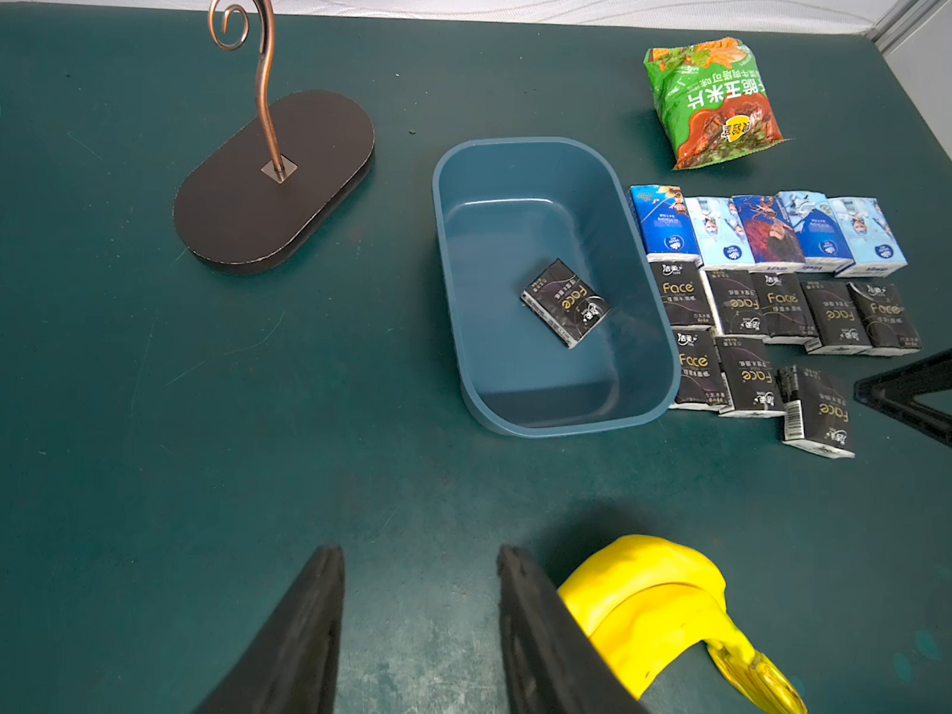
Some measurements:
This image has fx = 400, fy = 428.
With respect to the gripper tips, the lateral displacement of the single black pack located at x=817, y=412 is 324 mm to the right.
To face the storage box located at x=525, y=143 head-on, the hand should translate 89 mm to the right and 79 mm up.
Along the gripper's pointing direction, the single black pack located at x=817, y=412 lies ahead of the fingertips by 207 mm.
For the fingertips to be even with the storage box located at x=525, y=143, the arm must advance 324 mm.
